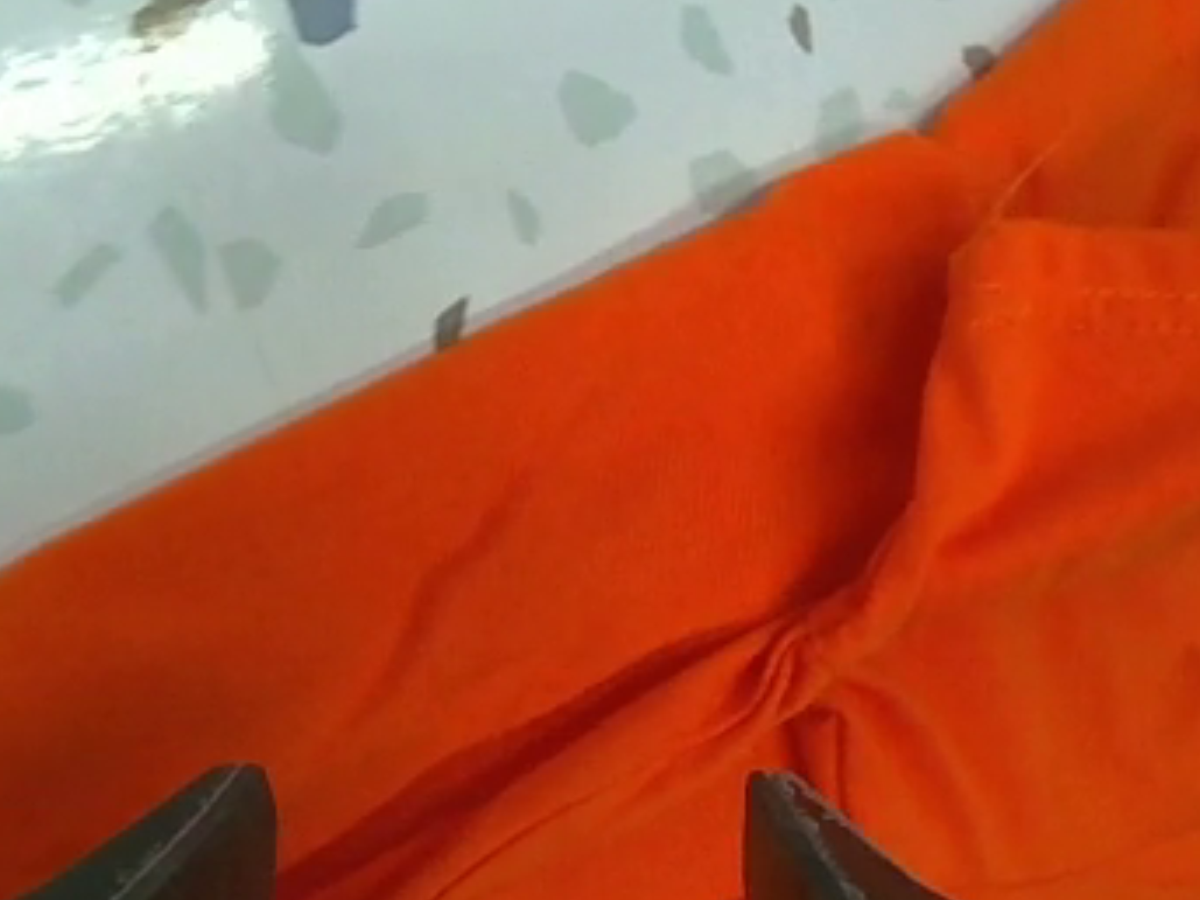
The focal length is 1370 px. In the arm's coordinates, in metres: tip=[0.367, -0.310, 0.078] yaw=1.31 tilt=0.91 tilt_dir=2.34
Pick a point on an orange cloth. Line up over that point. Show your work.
Orange cloth: at (925, 488)
Spot straight below the gripper: (285, 701)
Gap right in the picture ~ 0.114 m
Gap up in the picture ~ 0.029 m
Picture right, in the arm's axes = (cos(yaw), sin(yaw)) = (cos(1.31), sin(1.31)) = (0.258, 0.966)
Picture up, in the arm's axes = (-sin(yaw), cos(yaw)) = (-0.966, 0.258)
Move = gap right * picture right + gap up * picture up = 0.114 * (0.258, 0.966) + 0.029 * (-0.966, 0.258) = (0.001, 0.118) m
Goal = tip + move = (0.367, -0.310) + (0.001, 0.118) = (0.368, -0.192) m
Length of the move = sqrt(0.001**2 + 0.118**2) = 0.118 m
Lined up to begin with (within 0.02 m)? 0.118 >= 0.02, so no
